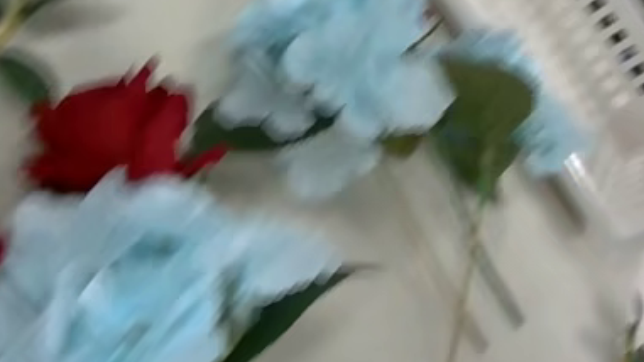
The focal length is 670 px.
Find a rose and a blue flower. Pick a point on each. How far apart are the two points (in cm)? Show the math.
Rose: at (80, 141), depth ≈ 29.5 cm
Blue flower: at (119, 298), depth ≈ 23.3 cm
Difference across the image ≈ 6.4 cm
Depth difference = 29.5 - 23.3 = 6.2 cm
Straight-line distance = √(difference across the image² + depth difference²) = √(6.4² + 6.2²) = 8.9 cm
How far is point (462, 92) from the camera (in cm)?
48.2
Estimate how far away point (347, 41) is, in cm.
36.8
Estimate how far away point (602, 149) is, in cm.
81.1
